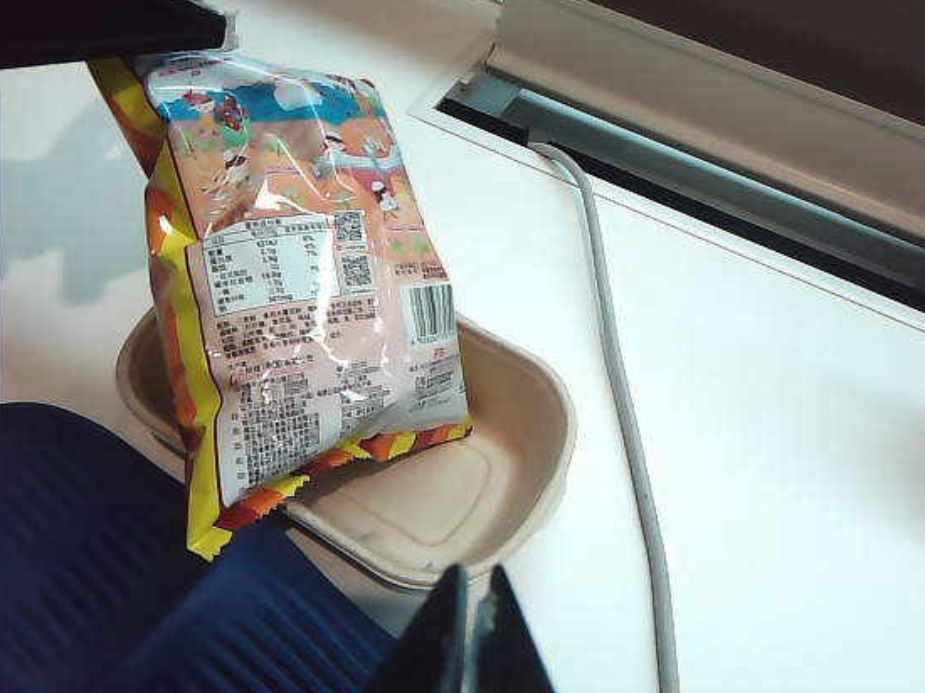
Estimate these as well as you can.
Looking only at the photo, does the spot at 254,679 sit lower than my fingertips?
yes

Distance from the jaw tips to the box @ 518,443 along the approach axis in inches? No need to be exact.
8 inches

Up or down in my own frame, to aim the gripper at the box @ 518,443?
down

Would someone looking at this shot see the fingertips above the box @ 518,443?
no

